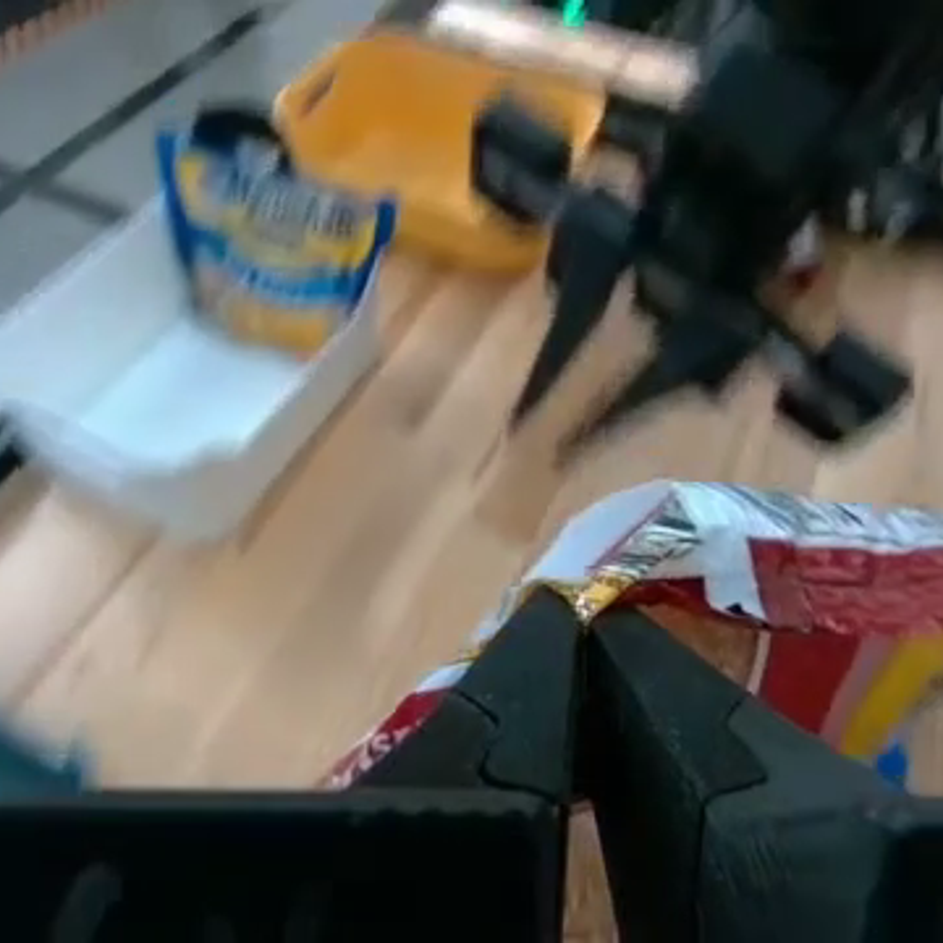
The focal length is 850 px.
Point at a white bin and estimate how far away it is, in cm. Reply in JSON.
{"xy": [166, 415], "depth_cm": 49.2}
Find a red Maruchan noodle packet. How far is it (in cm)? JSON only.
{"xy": [852, 606], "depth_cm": 12.5}
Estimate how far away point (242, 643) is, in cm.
41.3
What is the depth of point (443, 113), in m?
0.644
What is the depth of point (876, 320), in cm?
58.3
